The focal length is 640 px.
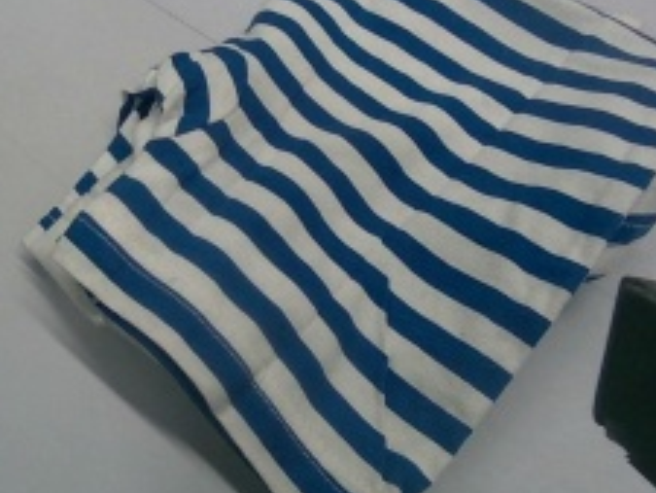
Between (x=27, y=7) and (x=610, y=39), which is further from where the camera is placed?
(x=27, y=7)

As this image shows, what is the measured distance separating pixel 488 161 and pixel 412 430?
3.78 inches

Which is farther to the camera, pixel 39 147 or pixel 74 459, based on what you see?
pixel 39 147

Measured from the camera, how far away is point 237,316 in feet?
0.564

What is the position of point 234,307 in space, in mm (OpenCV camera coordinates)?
(-26, 17, 173)

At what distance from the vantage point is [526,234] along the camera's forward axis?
19.9 cm

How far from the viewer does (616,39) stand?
0.250m

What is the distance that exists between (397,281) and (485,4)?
12.6cm

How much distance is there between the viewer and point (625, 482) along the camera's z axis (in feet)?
0.626

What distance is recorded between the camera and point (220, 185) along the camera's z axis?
19.7cm

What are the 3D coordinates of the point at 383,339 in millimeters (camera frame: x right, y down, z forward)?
(16, 28, 191)

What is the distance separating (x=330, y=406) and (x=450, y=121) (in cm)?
11.3

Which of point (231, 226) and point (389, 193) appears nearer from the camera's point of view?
point (231, 226)

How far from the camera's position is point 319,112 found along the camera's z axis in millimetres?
228

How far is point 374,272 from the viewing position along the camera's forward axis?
0.202 m

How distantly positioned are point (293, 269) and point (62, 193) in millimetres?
101

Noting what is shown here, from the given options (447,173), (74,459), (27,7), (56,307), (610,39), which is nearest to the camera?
(74,459)

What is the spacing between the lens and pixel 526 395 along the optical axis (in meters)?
0.202

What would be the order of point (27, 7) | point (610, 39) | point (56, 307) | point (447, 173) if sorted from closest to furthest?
point (56, 307) → point (447, 173) → point (610, 39) → point (27, 7)

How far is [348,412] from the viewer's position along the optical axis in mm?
180

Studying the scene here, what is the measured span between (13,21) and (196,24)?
3.37 inches

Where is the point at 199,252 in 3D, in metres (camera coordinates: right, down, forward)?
(-0.037, 0.002, 0.179)

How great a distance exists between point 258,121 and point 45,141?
0.300 ft
